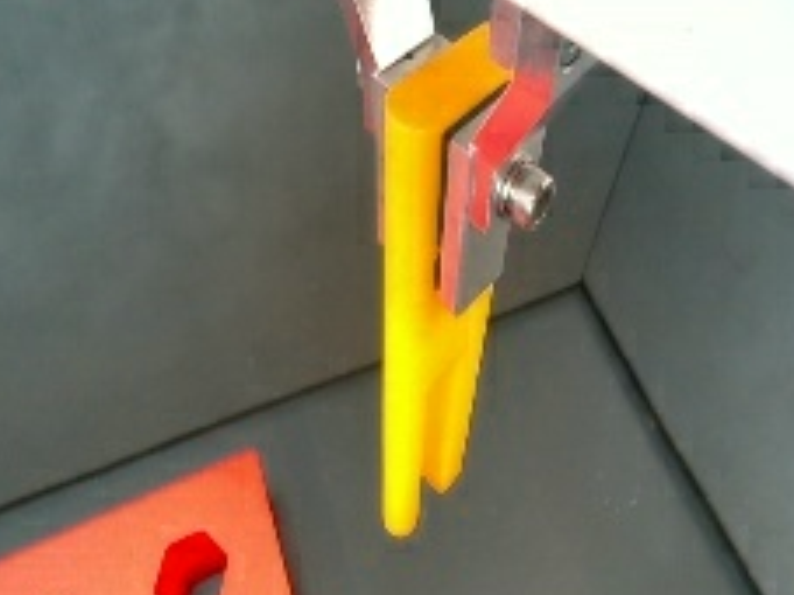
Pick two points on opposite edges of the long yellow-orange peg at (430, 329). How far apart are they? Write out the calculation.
Actual span ≈ 15.6 cm
Edges: (418, 521), (448, 49)
Apparent span = √((448 − 418)² + (521 − 49)²) = 473 px
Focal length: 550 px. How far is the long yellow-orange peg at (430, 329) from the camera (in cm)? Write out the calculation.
Distance = focal length × actual span ÷ apparent span = 550 × 15.6 ÷ 473 = 18.1 cm
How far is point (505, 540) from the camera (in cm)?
34.2
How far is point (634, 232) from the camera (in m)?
0.41
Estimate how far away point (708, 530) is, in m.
0.35
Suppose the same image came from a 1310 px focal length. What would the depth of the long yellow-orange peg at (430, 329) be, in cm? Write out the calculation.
Distance = focal length × actual span ÷ apparent span = 1310 × 15.6 ÷ 473 = 43.2 cm
